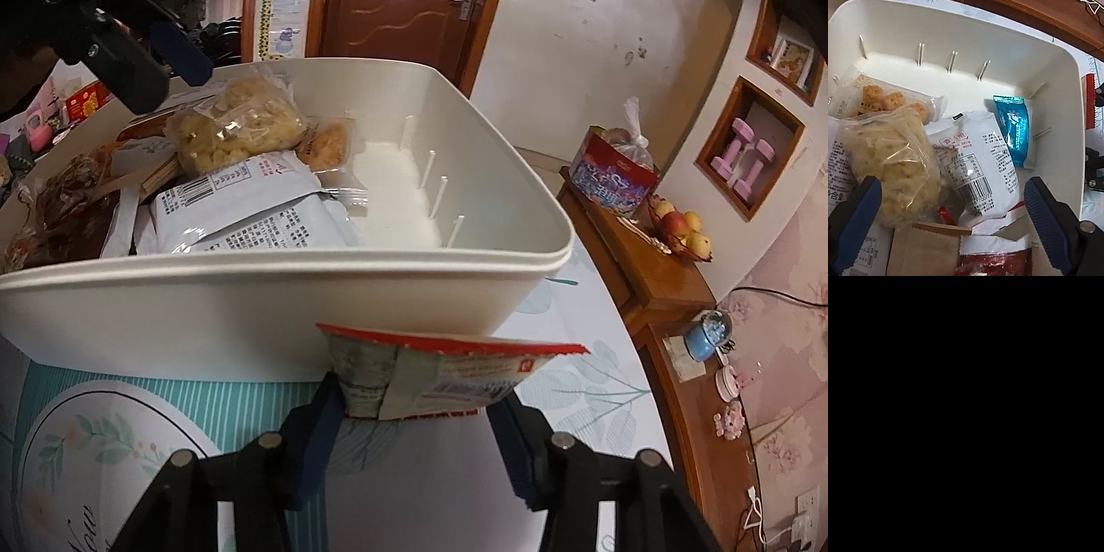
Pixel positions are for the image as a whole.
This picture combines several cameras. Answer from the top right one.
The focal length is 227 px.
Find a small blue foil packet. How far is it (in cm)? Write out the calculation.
Pixel: (1012, 126)
Endpoints: (1009, 96), (1027, 168)
Apparent span = sqrt((1027 - 1009)^2 + (168 - 96)^2) = 74 px
Real span: about 8.2 cm
Distance = focal length * real span / apparent span = 227 * 8.2 / 74 = 25.2 cm
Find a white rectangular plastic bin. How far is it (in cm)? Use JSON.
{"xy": [1073, 78], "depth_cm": 19.8}
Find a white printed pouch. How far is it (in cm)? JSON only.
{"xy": [977, 163], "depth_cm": 17.5}
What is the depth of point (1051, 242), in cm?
7.5
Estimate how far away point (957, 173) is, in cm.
16.9
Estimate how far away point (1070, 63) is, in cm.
20.2
